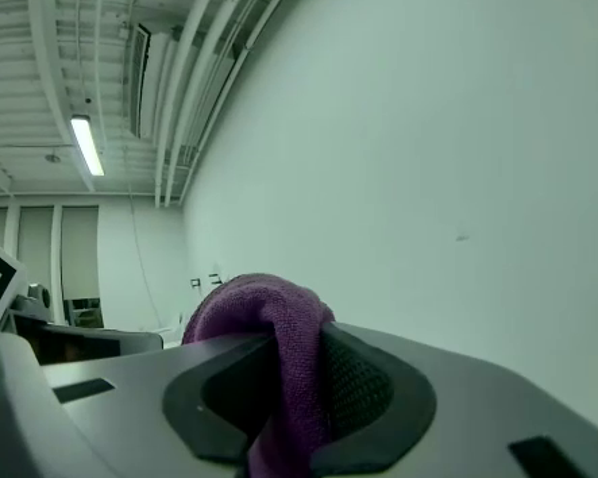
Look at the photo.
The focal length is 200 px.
For this image, determine the depth of the purple cloth at (x=301, y=373).
~88 millimeters

the camera and point (x=203, y=219) more than 4000 millimeters apart?
no

Work out how far point (x=230, y=247) is from the camera's viewpoint.
~1577 millimeters

Checking: how far is point (x=203, y=219) from the purple cloth at (x=301, y=373)?
~2488 millimeters

Based on this photo, what's the distance between point (x=401, y=313) and point (x=230, y=247)?
~1346 millimeters

So how far away from us is point (x=401, y=313) in this picture?
~530 millimeters

Check whether point (x=253, y=263) lies at a greater depth than point (x=177, y=181).
no

